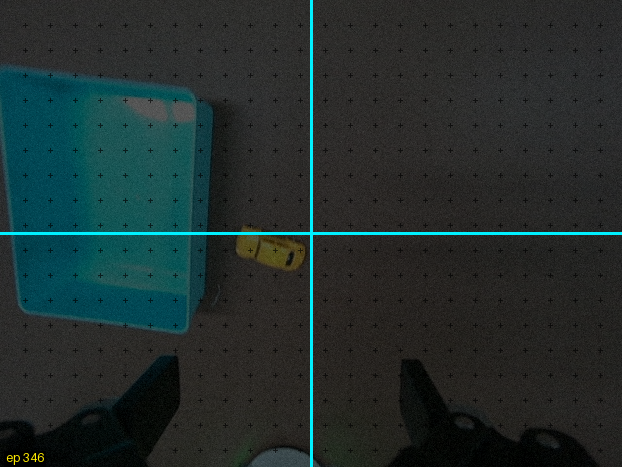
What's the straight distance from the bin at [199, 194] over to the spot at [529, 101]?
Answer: 47.6 cm
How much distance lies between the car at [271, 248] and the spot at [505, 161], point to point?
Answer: Straight line: 36.3 cm.
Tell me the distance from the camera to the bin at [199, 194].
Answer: 50.7 cm or so.
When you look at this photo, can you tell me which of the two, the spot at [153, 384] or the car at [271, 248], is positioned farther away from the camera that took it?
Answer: The car at [271, 248] is more distant.
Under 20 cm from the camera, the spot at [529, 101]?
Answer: No
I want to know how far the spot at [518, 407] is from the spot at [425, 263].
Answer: 32.3 cm or so.
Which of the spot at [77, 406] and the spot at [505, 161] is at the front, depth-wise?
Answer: I'd say the spot at [505, 161].
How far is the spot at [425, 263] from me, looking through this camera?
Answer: Close to 59.0 cm.
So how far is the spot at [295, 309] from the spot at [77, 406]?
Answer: approx 44.7 cm
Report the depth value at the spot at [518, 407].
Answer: 65.6 cm or so.
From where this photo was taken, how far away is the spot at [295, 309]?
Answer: Roughly 61.8 cm.
